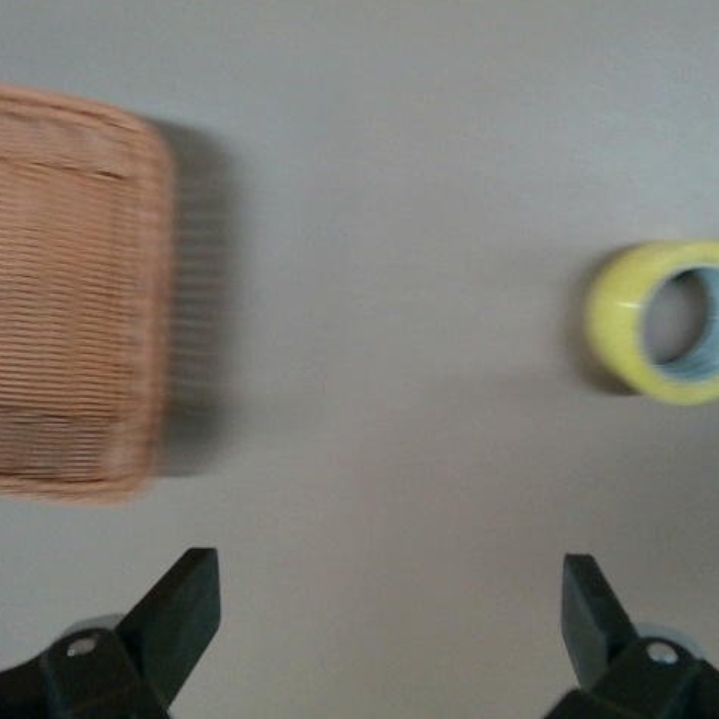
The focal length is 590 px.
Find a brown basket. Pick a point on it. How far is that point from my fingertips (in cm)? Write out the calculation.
Where the fingertips would meet: pixel (391, 584), depth ≈ 16.4 cm
Brown basket: pixel (56, 183), depth ≈ 37.8 cm
Forward = object depth - fingertip depth = 37.8 - 16.4 = 21.4 cm
Right of the fingertips ≈ -23.3 cm
Down from the fingertips ≈ -18.0 cm
Total distance = √(forward² + right² + down²) = √(21.4² + (-23.3)² + (-18.0)²) = 36.4 cm
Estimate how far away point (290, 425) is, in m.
0.425
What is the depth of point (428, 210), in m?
0.399
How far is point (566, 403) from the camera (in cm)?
43.5
